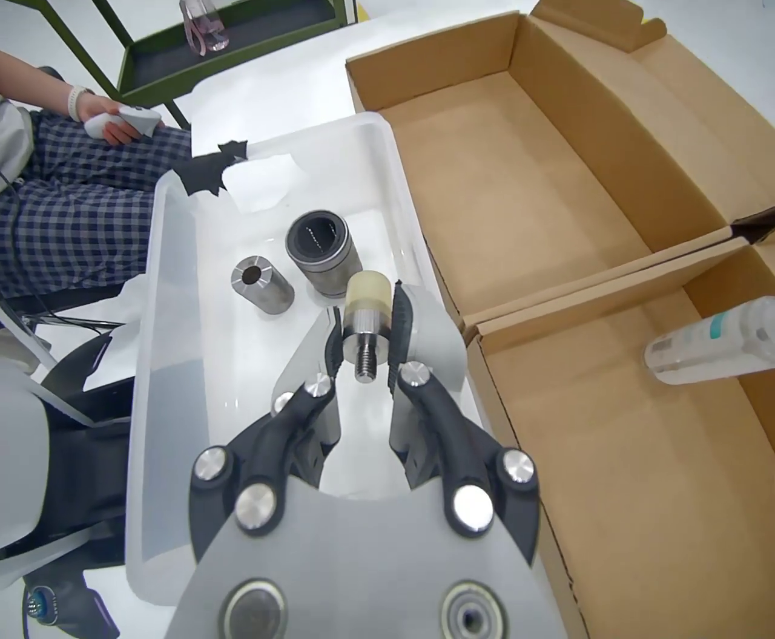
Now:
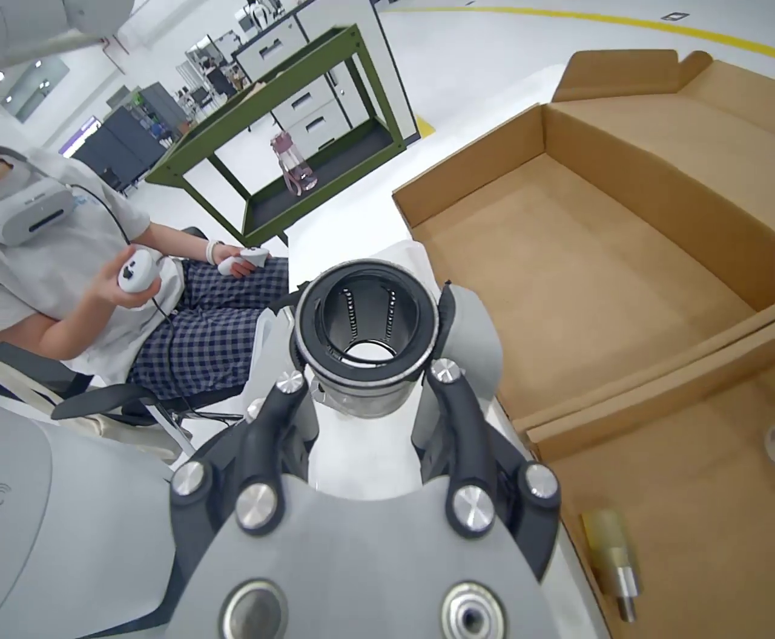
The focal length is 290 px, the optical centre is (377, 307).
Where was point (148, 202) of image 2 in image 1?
out of view
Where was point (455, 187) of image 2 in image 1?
[413, 80]
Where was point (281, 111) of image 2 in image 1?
out of view
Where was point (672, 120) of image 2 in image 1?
[626, 74]
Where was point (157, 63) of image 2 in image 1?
out of view
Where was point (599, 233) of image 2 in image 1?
[542, 164]
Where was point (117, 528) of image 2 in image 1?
out of view
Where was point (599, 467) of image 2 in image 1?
[513, 363]
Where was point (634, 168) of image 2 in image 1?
[591, 105]
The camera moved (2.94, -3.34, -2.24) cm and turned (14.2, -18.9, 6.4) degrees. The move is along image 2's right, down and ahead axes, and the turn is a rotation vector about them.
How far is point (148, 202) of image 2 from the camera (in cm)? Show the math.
Same point in image 1: out of view, so can't triangulate
Depth ~ 424.8 cm
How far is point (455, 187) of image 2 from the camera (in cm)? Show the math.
Same point in image 1: (413, 80)
Lens distortion: too large to triangulate
Depth ~ 38.8 cm
